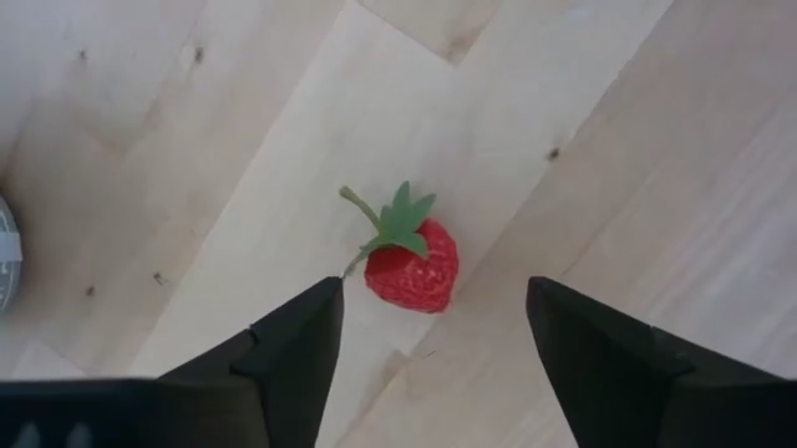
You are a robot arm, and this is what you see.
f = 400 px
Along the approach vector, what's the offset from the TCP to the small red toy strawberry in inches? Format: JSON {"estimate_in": 1.0}
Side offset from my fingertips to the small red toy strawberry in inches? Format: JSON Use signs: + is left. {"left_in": 0.3}
